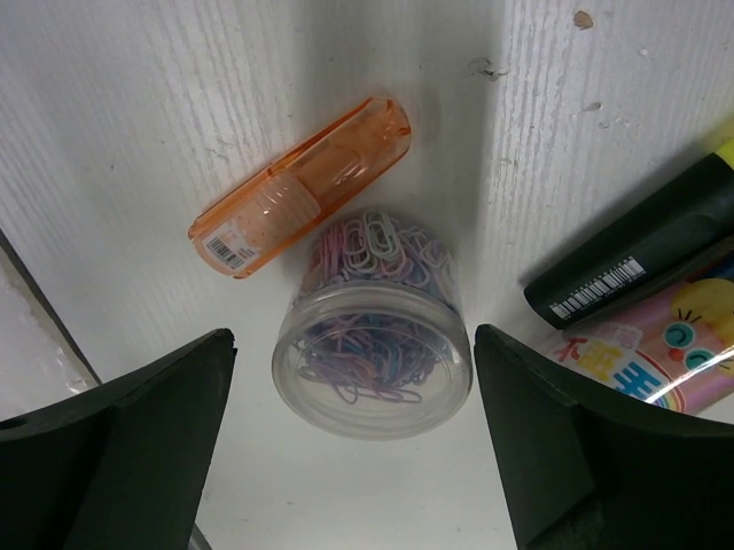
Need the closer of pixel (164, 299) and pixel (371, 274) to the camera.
Pixel (371, 274).

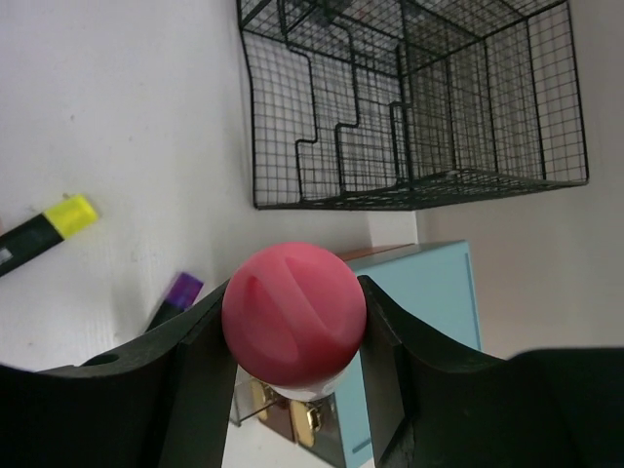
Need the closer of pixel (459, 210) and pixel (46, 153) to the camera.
Pixel (46, 153).

